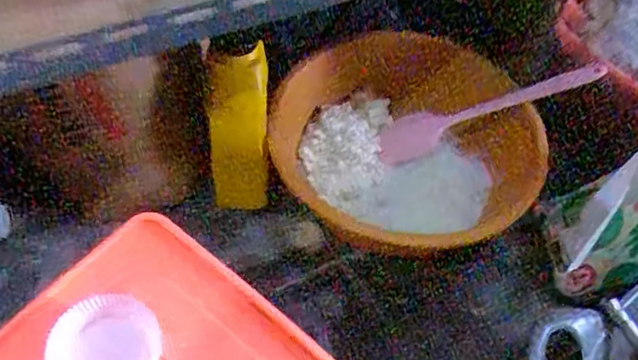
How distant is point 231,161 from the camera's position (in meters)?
0.680

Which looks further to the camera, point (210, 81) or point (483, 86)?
point (483, 86)

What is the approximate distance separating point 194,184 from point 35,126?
0.614 feet

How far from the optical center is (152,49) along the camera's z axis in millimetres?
514

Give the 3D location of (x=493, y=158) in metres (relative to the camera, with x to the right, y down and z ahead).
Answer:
(0.190, -0.024, 0.690)

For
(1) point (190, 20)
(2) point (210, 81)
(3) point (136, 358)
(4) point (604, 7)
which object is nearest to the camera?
(3) point (136, 358)

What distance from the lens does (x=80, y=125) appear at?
0.569 meters

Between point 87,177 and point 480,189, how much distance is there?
413 mm

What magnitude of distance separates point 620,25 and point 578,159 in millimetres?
141

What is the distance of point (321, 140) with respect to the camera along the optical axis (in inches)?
28.35

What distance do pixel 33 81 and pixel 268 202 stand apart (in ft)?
0.956

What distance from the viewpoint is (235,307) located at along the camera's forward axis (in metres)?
0.429

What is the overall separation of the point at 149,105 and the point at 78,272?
197 millimetres

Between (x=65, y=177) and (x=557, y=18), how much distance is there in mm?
528

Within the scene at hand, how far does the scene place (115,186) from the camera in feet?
2.180

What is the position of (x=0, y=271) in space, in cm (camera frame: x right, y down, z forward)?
(-35.0, 10.0, 69.9)

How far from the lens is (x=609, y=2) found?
64.3 centimetres

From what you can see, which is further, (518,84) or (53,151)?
(518,84)

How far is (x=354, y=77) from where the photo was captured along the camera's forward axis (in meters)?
0.703

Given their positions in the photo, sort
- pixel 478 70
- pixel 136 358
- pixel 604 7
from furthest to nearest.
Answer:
pixel 478 70 > pixel 604 7 > pixel 136 358

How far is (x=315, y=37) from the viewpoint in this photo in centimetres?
63.9

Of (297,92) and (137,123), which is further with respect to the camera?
(297,92)

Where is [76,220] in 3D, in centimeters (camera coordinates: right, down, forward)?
(-26.1, 4.4, 68.6)
